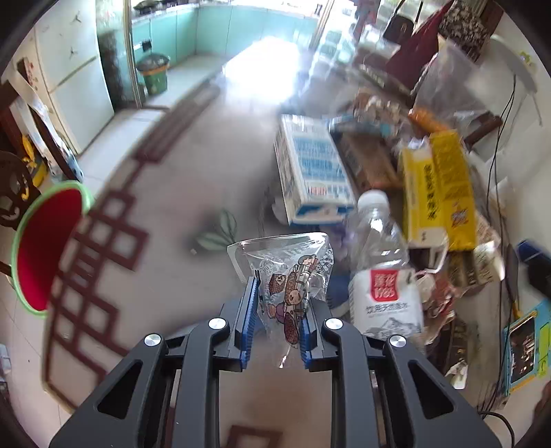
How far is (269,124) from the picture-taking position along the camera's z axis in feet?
0.805

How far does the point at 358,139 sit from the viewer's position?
0.234m

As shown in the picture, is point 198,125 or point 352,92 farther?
point 352,92

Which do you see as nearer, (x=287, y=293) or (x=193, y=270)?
(x=287, y=293)

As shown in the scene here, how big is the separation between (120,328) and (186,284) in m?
0.070

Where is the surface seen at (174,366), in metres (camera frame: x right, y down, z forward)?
(-0.038, 0.050, 0.061)

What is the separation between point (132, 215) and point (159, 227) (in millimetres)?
34

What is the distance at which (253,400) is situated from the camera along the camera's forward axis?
0.395 feet

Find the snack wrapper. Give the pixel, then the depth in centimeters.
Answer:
(293, 286), 10.5 centimeters

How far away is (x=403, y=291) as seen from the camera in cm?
12.8

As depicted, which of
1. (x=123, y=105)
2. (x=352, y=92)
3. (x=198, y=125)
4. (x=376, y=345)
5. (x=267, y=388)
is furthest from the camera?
(x=123, y=105)

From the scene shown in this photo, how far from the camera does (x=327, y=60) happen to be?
1.460 ft

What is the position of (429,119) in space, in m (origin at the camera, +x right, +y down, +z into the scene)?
(0.375, -0.275, 0.358)

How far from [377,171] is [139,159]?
0.266m

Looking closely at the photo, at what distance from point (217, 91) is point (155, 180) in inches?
7.38

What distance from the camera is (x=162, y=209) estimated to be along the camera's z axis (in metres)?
0.170

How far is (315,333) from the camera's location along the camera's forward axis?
7.7 cm

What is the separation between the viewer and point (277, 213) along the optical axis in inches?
7.54
